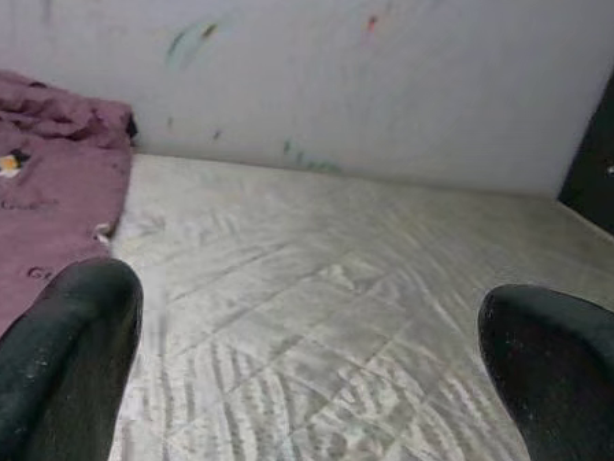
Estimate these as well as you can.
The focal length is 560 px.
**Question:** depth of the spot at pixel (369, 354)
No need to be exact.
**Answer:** 32 in.

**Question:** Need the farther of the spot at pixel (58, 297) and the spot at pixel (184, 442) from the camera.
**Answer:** The spot at pixel (184, 442).

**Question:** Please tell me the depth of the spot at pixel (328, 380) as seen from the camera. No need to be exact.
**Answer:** 29 in.

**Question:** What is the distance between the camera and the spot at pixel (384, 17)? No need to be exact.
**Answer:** 56 in.

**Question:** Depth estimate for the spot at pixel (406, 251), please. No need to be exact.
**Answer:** 46 in.

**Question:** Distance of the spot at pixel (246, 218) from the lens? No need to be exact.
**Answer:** 46 in.

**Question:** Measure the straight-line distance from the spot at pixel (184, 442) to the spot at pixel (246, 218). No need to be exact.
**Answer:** 24 in.

